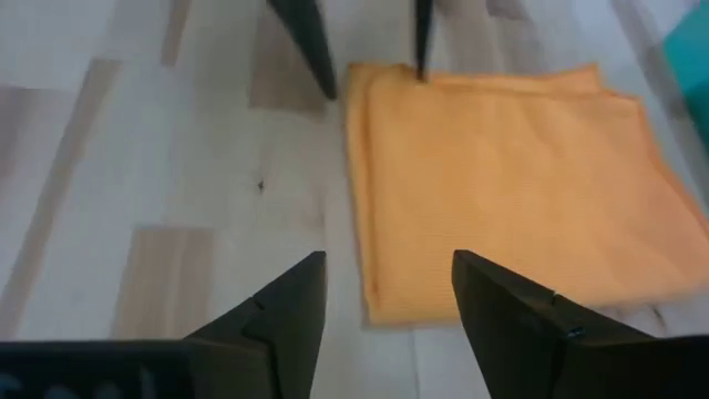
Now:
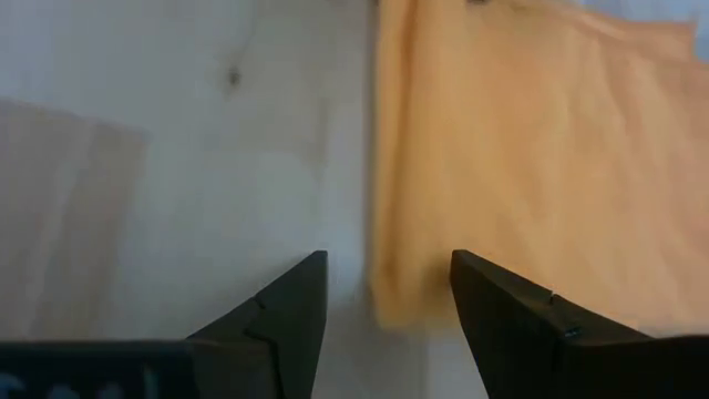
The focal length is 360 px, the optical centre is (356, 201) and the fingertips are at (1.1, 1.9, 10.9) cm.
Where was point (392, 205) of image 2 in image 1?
[371, 235]
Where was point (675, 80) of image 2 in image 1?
[591, 109]
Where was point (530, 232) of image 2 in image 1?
[478, 247]
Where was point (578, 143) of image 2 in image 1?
[510, 176]
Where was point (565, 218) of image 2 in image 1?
[506, 231]
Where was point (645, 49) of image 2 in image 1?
[559, 92]
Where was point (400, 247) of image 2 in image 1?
[380, 267]
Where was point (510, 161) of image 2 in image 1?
[453, 198]
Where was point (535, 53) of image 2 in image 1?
[461, 119]
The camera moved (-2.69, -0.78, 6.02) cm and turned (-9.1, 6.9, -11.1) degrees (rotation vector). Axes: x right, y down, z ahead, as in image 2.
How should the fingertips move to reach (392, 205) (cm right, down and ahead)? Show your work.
Same point in image 1: (371, 235)
Lens distortion: small
With the camera's turn undone = (371, 235) rotated by (9.1, -6.9, 11.1) degrees = (326, 176)
Parallax in x = 326 - 392 = -66 px
Pixels from centre = 326 - 356 = -30 px
Depth = (focal length · move right - pixels from centre · move ahead) / parallax = (360 · (-2.69) - (-30) · 6.02) / (-66) = (-968.4 - (-180.6)) / (-66) = -787.8 / (-66) = 11.9 cm
Right of the camera = (x - centre x) · depth / focal length = (392 - 356) · 11.9 / 360 = 1.2 cm
Down from the camera = (y - centre y) · depth / focal length = (205 - 201) · 11.9 / 360 = 0.1 cm
Offset = (right, down, depth) - fingertips = (1.2, 0.1, 11.9) - (1.1, 1.9, 10.9) = (0.1, -1.8, 1.0) cm
Is that point where the fingertips would close? no
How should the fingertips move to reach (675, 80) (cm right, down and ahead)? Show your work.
Same point in image 1: (591, 109)
Lens distortion: small
With the camera's turn undone = (591, 109) rotated by (9.1, -6.9, 11.1) degrees = (560, 97)
Parallax in x = 560 - 675 = -115 px
Pixels from centre = 560 - 356 = 204 px
Depth = (focal length · move right - pixels from centre · move ahead) / parallax = (360 · (-2.69) - 204 · 6.02) / (-115) = (-968.4 - 1228.08) / (-115) = -2196.48 / (-115) = 19.1 cm
Right of the camera ≈ 17.2 cm
Down from the camera ≈ -6.5 cm
Offset = (right, down, depth) - fingertips = (17.2, -6.5, 19.1) - (1.1, 1.9, 10.9) = (16.1, -8.4, 8.2) cm
Is that point where the fingertips would close? no
